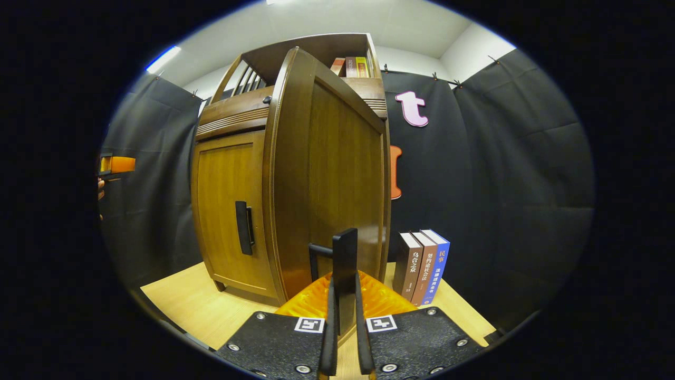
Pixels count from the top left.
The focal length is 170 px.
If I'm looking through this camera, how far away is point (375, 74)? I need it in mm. approximately 359 millimeters
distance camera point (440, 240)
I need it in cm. approximately 41.3 centimeters
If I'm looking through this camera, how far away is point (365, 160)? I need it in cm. approximately 27.9 centimeters
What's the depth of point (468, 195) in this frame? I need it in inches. approximately 30.7 inches
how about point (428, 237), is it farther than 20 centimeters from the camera yes
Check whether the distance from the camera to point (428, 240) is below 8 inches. no
